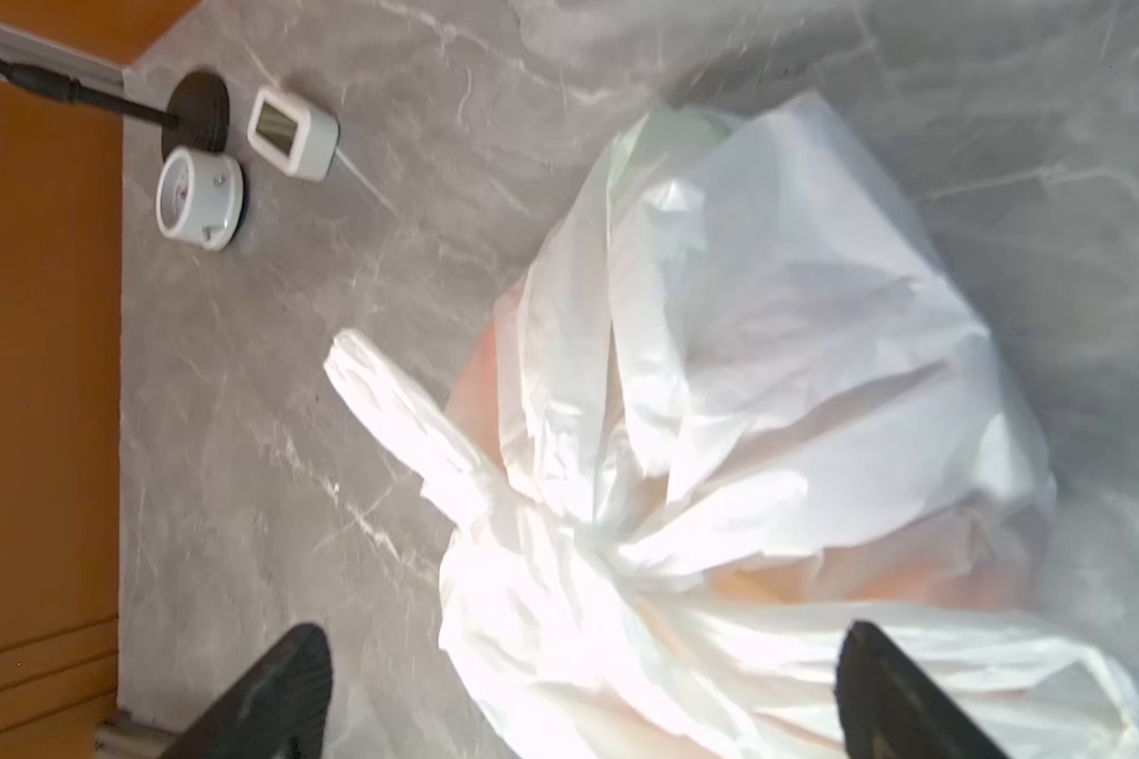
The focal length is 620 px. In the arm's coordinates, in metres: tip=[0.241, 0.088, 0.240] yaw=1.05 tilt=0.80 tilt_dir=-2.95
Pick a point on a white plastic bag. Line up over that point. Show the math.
White plastic bag: pixel (757, 462)
Going straight down, the gripper lands at: (780, 514)
Error right in the picture ≈ -0.008 m
Error up in the picture ≈ 0.014 m
Picture right, in the arm's axes = (cos(yaw), sin(yaw)) = (cos(1.05), sin(1.05)) = (0.498, 0.867)
Picture up, in the arm's axes = (-sin(yaw), cos(yaw)) = (-0.867, 0.498)
Move = error right × picture right + error up × picture up = -0.008 × (0.498, 0.867) + 0.014 × (-0.867, 0.498) = (-0.016, 0.000) m
New position = tip + move = (0.241, 0.088) + (-0.016, 0.000) = (0.225, 0.088) m
Distance to move = √((-0.016)² + 0.000²) = 0.016 m
Lined up to begin with (within 0.02 m)? 0.016 < 0.02, so yes
